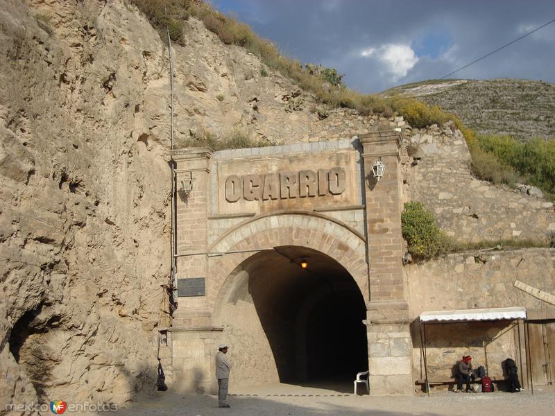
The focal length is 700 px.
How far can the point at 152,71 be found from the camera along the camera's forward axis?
1811 centimetres

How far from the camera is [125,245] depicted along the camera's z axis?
603 inches

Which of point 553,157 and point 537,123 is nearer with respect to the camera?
point 553,157

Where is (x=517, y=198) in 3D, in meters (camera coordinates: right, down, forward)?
(6.07, -0.24, 17.66)

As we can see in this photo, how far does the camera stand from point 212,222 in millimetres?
16578

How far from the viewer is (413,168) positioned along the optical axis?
18.8 meters

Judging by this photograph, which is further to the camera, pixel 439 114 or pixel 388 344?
pixel 439 114

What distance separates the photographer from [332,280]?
21.7 m

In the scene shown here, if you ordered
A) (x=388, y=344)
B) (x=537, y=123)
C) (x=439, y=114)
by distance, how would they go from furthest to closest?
(x=537, y=123) → (x=439, y=114) → (x=388, y=344)

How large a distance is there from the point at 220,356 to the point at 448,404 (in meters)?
4.46

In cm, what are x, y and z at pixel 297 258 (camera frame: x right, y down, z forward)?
(52, 130, 1773)

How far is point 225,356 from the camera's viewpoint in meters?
13.7

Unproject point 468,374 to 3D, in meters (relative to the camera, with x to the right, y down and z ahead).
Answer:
(4.16, 3.63, 15.16)

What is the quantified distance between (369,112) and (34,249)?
11758 millimetres

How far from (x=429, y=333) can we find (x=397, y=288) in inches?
62.6

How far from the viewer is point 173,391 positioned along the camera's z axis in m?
15.5

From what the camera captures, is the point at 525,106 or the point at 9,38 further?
the point at 525,106

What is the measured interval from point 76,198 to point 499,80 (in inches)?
1082

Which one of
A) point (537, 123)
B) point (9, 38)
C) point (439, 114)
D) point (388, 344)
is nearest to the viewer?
point (9, 38)

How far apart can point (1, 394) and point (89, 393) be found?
2772mm

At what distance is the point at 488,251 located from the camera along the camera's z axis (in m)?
16.2

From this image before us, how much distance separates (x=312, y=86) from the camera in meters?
21.7

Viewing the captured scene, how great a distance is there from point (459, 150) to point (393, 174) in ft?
13.4
